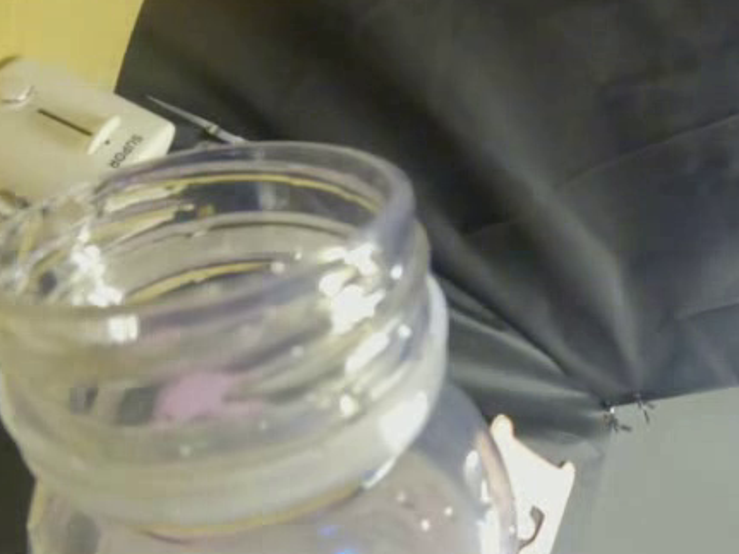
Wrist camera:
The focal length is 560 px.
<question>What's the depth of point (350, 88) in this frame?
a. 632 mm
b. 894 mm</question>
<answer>b</answer>
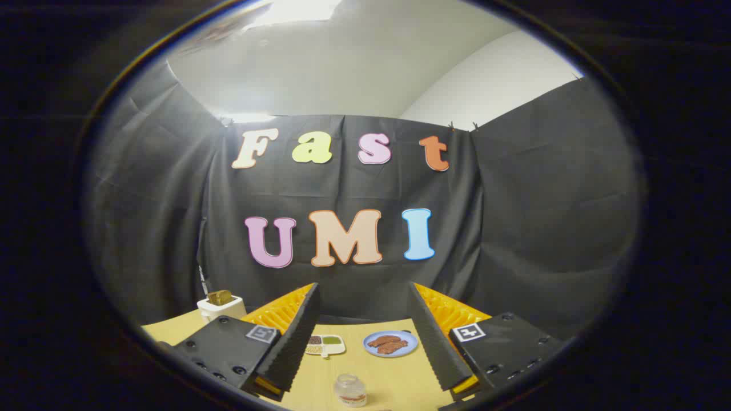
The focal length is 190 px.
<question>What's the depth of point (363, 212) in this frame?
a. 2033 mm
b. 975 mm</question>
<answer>b</answer>
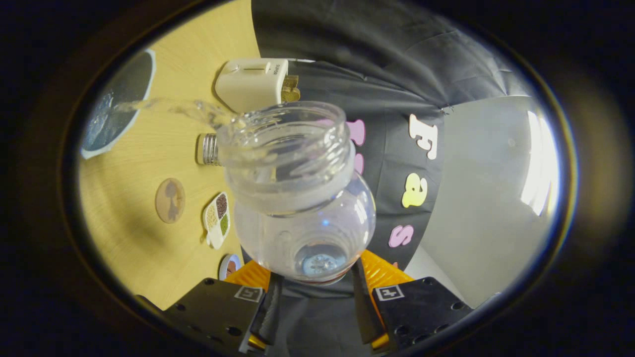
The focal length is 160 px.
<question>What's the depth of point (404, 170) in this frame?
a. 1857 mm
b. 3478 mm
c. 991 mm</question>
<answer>c</answer>
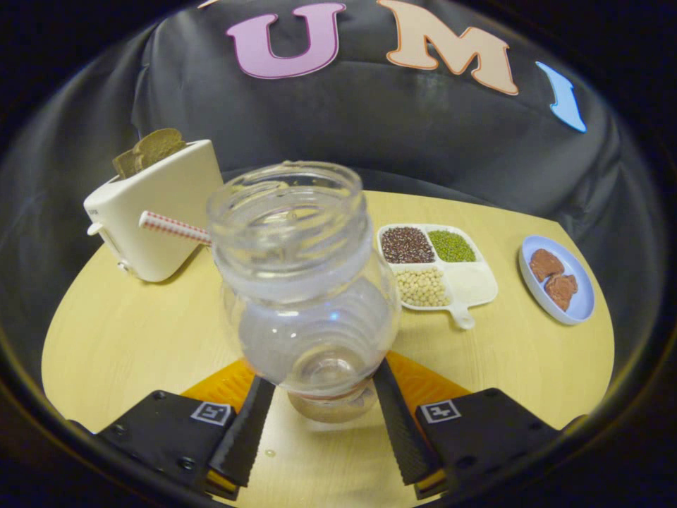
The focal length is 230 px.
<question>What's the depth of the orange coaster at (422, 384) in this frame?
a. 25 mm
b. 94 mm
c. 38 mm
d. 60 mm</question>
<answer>b</answer>
